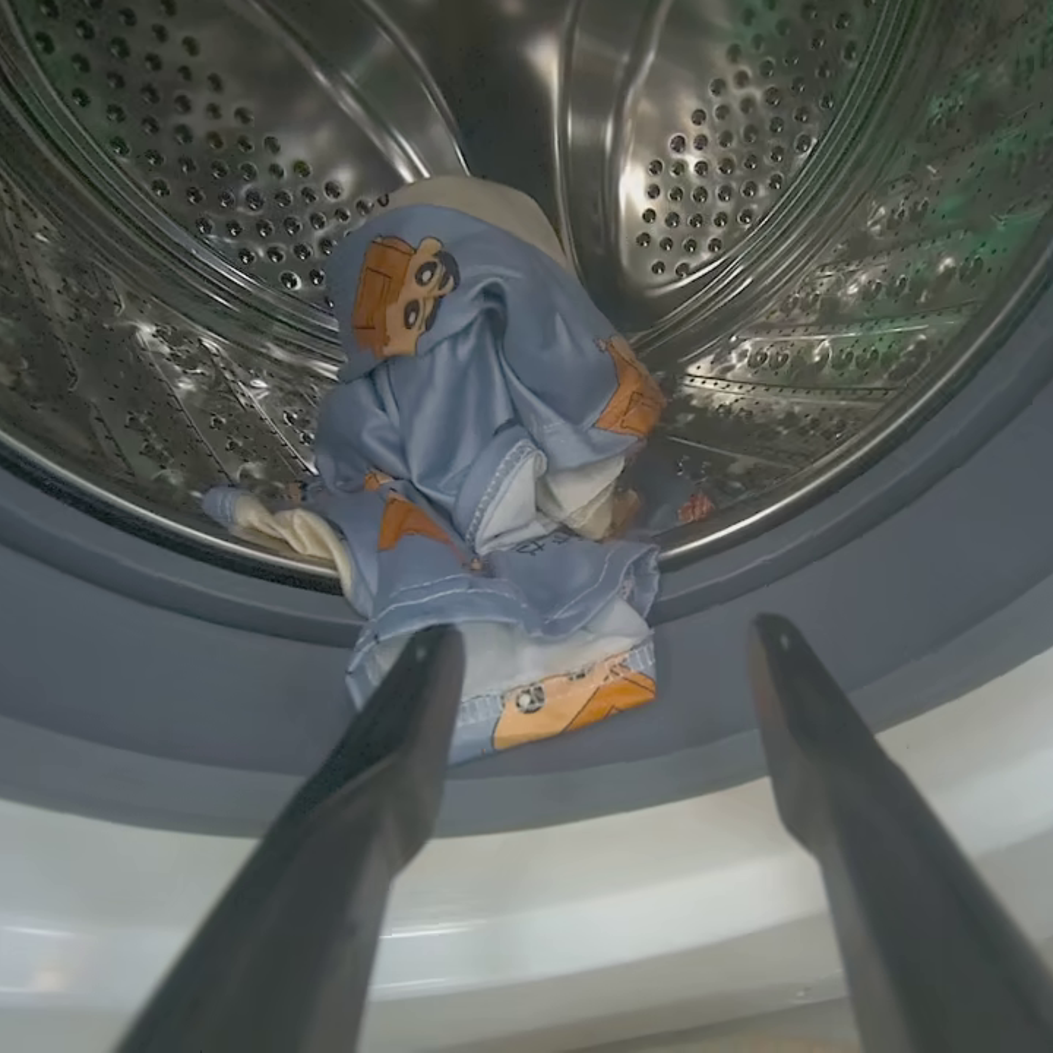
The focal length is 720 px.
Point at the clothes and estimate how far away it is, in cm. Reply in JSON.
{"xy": [480, 440], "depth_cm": 23.2}
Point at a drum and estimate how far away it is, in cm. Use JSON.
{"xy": [802, 177], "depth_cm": 45.6}
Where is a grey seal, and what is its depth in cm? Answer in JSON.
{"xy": [1006, 496], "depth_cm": 18.0}
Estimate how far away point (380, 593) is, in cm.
19.8
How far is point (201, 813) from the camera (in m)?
0.169
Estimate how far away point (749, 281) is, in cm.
48.4
